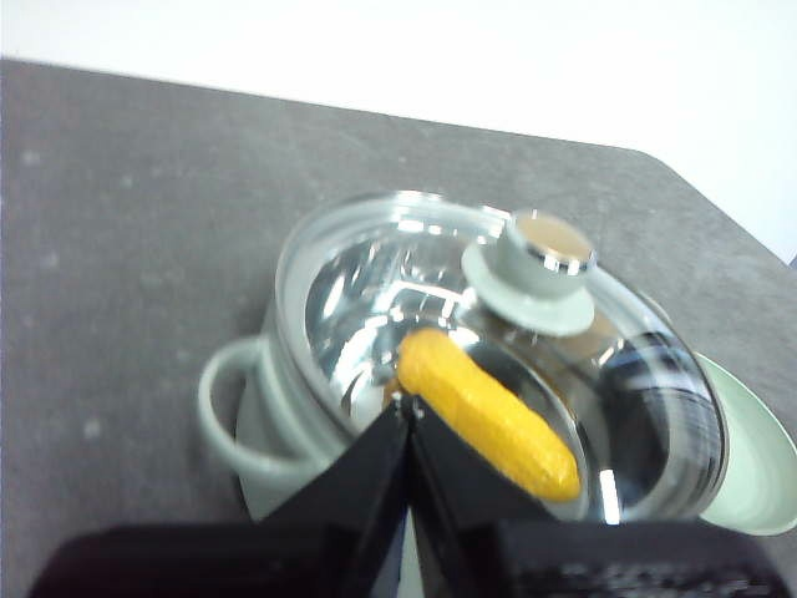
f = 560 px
* **the steamer near (x=268, y=436) left/right from fingers:** 6.3 centimetres to the left
* **the steamer near (x=268, y=436) observed depth:** 25.7 centimetres
* **fingers-to-steamer near (x=268, y=436) vertical offset, gripper frame:** 7.7 centimetres down
